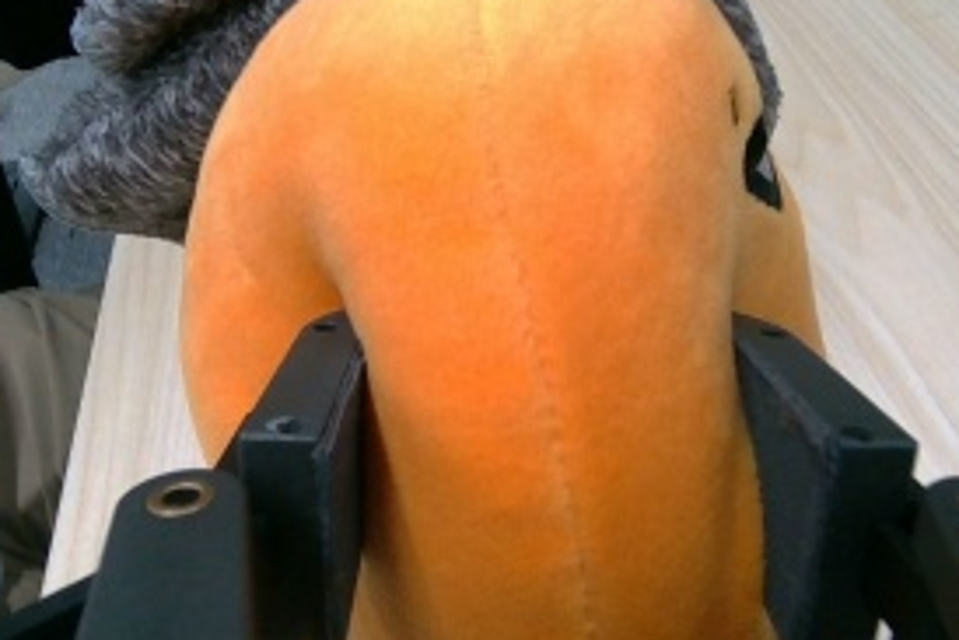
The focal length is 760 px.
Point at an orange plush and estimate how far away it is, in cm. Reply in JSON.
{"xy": [474, 180], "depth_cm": 8.0}
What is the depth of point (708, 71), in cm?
8.5
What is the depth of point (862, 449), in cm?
6.8
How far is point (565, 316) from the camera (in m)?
0.08
